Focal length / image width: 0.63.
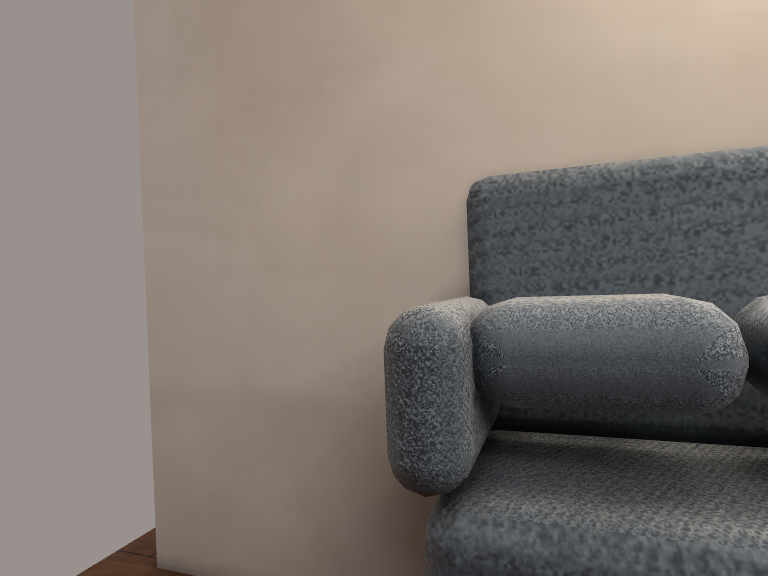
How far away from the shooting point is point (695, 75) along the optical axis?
28.06 inches

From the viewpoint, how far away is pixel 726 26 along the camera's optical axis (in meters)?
0.70

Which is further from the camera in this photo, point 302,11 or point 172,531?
point 172,531

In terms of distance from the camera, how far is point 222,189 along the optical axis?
100.3cm

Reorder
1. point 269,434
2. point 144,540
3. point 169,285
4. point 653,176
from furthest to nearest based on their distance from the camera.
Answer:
point 144,540, point 169,285, point 269,434, point 653,176

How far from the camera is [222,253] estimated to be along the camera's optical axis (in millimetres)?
1006

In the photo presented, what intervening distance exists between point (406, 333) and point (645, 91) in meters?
0.54

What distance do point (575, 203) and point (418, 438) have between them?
1.477 feet

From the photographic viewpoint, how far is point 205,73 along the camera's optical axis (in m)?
1.01

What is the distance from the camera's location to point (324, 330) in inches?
36.57

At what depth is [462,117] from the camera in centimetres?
83.1

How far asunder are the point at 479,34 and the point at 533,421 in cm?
64.1

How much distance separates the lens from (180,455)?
1054 millimetres

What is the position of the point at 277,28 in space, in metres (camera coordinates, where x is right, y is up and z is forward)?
(-0.206, 0.502, 0.951)

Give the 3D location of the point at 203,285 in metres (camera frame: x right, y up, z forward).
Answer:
(-0.376, 0.005, 1.024)

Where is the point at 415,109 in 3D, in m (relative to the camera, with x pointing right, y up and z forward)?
(0.055, 0.312, 0.859)

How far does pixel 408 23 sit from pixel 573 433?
0.74 meters

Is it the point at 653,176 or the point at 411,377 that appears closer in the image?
the point at 411,377

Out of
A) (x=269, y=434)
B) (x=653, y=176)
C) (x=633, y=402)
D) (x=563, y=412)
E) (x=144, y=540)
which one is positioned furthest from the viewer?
(x=144, y=540)

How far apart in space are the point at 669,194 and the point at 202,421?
3.124ft

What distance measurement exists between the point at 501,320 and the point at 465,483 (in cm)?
21.0

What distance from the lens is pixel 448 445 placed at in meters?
0.53

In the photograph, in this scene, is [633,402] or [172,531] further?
[172,531]
